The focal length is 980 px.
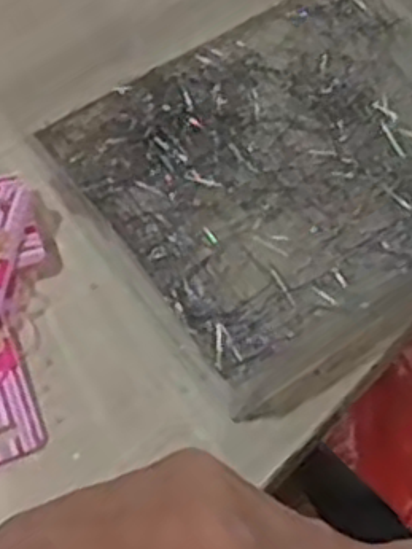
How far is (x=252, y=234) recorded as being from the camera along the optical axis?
0.435 metres

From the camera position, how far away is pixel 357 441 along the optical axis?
115.1 cm

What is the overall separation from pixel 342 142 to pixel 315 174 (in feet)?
0.077

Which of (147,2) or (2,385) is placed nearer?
(2,385)

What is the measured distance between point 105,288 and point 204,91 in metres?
0.115

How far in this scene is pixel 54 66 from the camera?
19.87 inches

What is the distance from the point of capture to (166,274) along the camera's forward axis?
1.386 ft

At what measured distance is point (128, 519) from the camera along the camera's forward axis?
21.2 cm

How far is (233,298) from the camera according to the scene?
41.8 centimetres

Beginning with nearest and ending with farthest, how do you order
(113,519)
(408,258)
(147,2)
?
(113,519) < (408,258) < (147,2)

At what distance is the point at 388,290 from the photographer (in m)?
0.425

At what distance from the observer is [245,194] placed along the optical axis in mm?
442

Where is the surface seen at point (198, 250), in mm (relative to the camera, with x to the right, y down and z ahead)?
(-3, -11, 429)

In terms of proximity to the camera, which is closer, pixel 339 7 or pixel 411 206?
pixel 411 206

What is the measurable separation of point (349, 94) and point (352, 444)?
2.411ft

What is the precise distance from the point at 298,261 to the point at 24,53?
0.613ft

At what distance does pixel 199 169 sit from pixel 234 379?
0.102 metres

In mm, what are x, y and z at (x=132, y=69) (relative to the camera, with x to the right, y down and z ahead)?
(-36, -102, 484)

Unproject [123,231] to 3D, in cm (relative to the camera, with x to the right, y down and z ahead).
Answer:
(-3.6, -1.9, 43.3)

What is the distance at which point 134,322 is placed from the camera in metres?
0.413

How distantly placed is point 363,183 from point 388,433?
2.500ft

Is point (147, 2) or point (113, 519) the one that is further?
point (147, 2)

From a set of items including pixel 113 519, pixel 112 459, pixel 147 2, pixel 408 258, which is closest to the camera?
pixel 113 519
